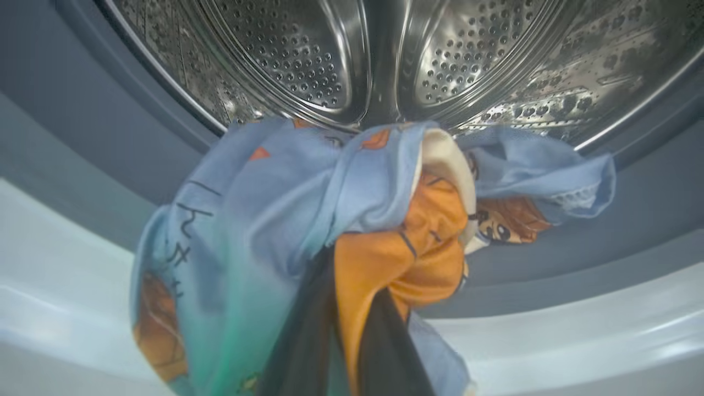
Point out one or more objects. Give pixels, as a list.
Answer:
- steel drum [374,55]

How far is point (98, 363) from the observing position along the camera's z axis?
0.441ft

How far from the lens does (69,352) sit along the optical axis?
5.04 inches

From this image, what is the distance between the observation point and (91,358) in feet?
0.436

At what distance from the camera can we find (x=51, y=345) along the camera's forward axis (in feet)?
0.405

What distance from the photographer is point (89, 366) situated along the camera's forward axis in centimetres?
13.3
